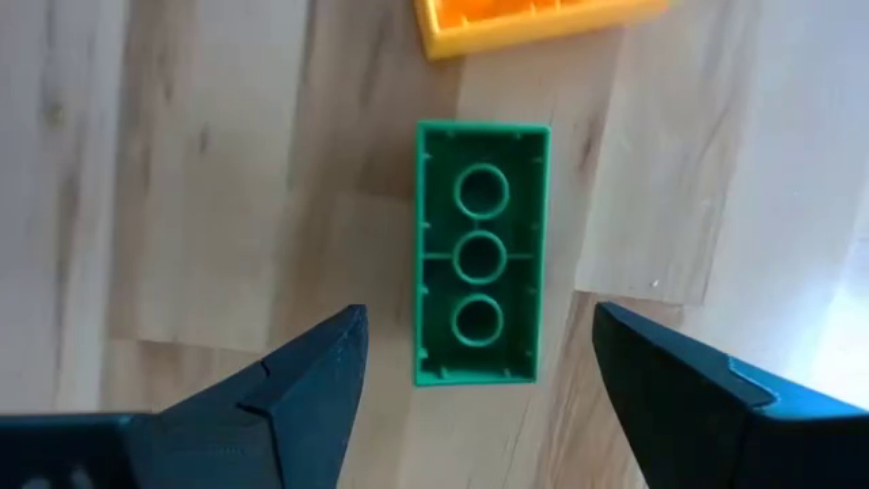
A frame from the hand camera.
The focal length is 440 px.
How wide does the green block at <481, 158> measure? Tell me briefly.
Roughly 3.1 cm.
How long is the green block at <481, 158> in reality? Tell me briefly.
Looks like 6.3 cm.
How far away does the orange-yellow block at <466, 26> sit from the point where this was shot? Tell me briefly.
About 10.0 cm.
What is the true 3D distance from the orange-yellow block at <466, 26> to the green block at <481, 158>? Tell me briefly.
3.0 cm
